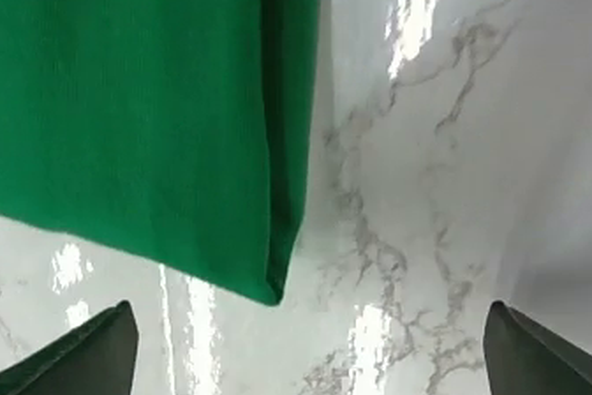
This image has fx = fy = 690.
* **L/R of the green cloth @ x=44, y=6 w.r.t. gripper:** left
* **fingertip plane to the green cloth @ x=44, y=6:** 57 mm
